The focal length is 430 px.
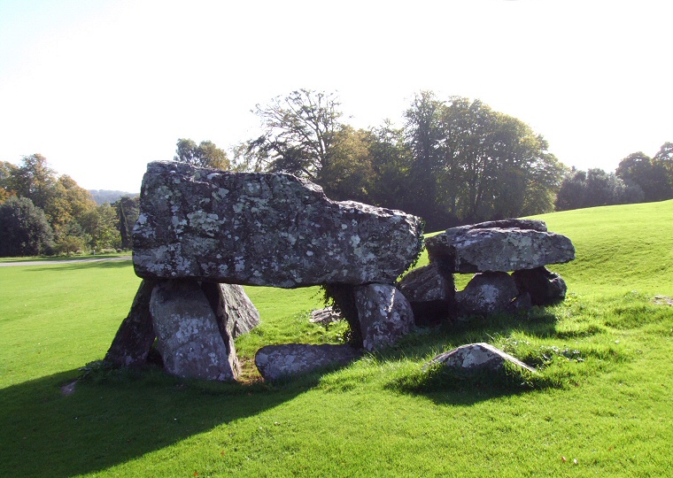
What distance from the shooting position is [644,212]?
22.5m

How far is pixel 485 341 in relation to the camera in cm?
709

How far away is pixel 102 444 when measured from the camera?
5.46 metres

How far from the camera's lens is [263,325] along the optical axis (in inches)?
460

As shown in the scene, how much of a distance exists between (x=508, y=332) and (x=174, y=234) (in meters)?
5.93

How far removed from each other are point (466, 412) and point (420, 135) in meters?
49.8

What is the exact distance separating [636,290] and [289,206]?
7410 millimetres

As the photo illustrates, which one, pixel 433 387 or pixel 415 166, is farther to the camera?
pixel 415 166

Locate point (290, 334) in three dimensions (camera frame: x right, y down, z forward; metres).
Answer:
(-1.15, 2.36, 10.75)

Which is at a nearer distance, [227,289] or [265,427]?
[265,427]

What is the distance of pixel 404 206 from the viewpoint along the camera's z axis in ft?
165

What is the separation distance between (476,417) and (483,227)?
5.54 meters

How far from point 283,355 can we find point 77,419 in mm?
3329

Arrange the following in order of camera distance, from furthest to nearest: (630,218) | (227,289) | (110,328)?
1. (630,218)
2. (110,328)
3. (227,289)

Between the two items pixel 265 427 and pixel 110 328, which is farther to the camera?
pixel 110 328

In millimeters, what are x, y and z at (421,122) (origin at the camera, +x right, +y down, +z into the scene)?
(10131, -13950, 51938)

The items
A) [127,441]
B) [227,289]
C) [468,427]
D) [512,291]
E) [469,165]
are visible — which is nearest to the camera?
[468,427]

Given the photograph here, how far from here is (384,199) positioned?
50219mm

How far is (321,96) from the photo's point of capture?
152ft

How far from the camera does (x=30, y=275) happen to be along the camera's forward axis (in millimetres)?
29906

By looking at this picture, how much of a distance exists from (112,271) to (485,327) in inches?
1261

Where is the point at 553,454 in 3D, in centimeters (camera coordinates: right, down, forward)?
(203, 201, 405)

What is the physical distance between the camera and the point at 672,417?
4.39 metres
